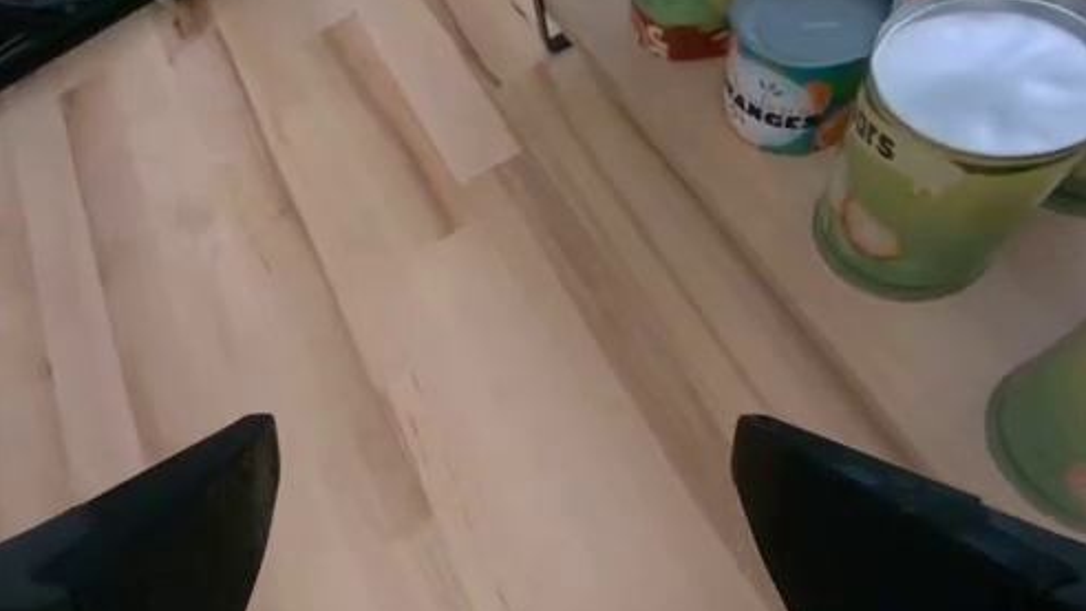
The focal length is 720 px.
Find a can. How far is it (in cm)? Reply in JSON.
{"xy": [1007, 56], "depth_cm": 21.7}
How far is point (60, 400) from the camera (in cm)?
43.8
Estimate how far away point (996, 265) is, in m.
0.285
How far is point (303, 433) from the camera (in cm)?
38.7
